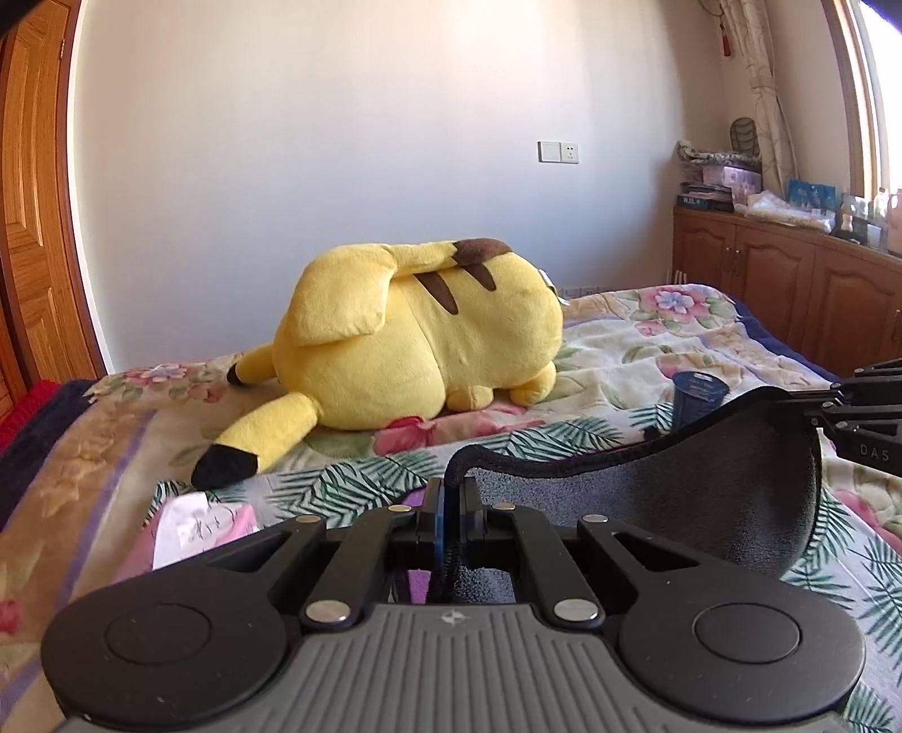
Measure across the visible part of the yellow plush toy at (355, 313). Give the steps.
True size ≈ 22.3 cm
Edges: (337, 246), (385, 427)
Apparent size = √((385 - 337)² + (427 - 246)²) = 187 px
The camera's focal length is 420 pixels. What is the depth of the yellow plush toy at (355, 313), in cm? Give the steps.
Distance = focal length × true size / apparent size = 420 × 22.3 / 187 = 50.1 cm
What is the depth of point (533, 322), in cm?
51.1
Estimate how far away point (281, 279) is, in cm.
134.7
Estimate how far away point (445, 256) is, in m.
0.497
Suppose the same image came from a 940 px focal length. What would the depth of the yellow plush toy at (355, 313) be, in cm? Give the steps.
Distance = focal length × true size / apparent size = 940 × 22.3 / 187 = 112.1 cm
